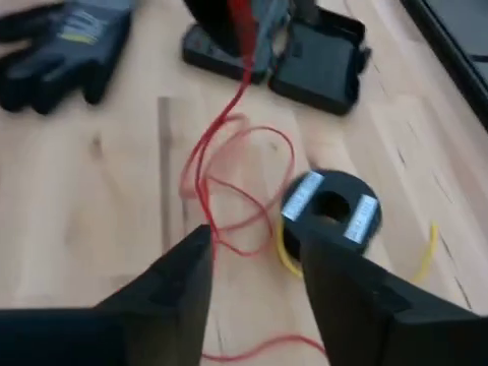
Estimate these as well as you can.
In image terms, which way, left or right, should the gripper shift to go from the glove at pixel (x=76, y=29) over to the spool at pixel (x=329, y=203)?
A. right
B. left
A
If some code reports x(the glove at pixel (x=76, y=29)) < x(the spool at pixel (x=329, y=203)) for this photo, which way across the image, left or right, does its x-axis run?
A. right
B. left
A
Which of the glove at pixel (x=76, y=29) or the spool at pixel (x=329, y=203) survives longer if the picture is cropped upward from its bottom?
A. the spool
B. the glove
B
